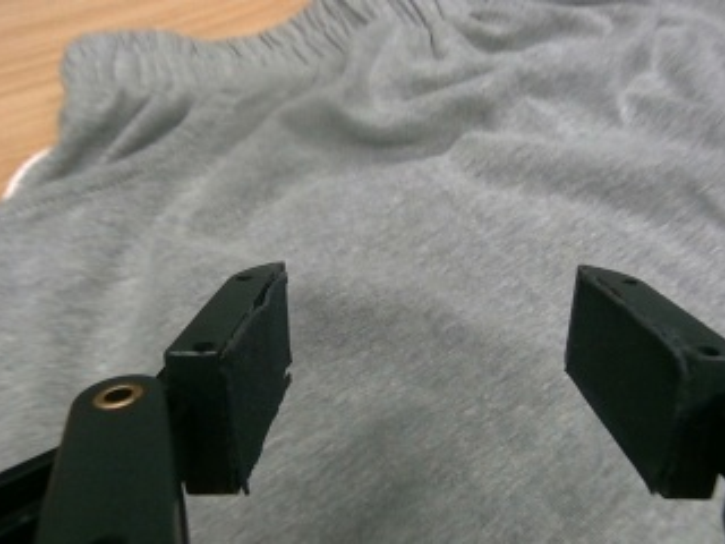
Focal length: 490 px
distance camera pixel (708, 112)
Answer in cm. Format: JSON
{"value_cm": 20.1}

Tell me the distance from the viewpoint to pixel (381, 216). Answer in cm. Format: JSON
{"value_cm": 17.5}

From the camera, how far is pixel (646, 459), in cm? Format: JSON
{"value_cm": 7.1}

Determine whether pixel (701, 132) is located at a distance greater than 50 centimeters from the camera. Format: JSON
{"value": false}

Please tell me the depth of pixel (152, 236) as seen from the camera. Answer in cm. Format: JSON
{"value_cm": 16.6}

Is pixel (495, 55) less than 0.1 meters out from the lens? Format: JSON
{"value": false}

